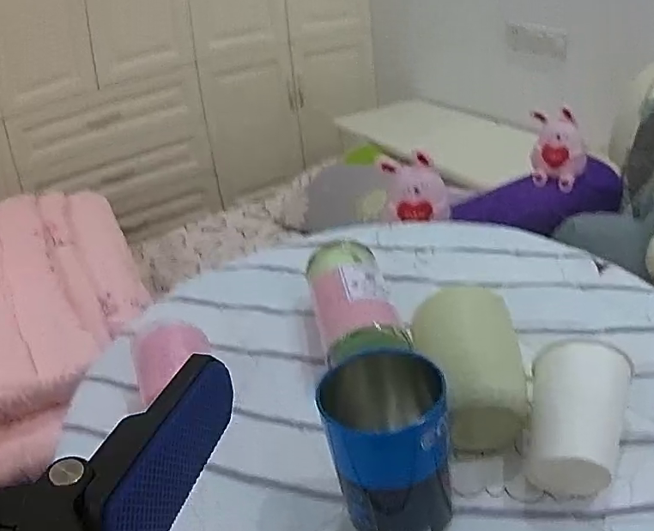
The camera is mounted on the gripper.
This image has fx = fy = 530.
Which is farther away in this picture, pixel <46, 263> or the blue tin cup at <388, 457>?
Pixel <46, 263> is deeper.
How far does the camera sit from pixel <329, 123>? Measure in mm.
2255 millimetres, roughly.
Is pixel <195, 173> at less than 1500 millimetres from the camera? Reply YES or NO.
NO.
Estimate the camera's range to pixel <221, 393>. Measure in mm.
It's roughly 117 millimetres from the lens.
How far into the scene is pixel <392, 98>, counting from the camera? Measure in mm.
2186 millimetres or so.
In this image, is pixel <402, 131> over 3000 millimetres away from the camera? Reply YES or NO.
NO.
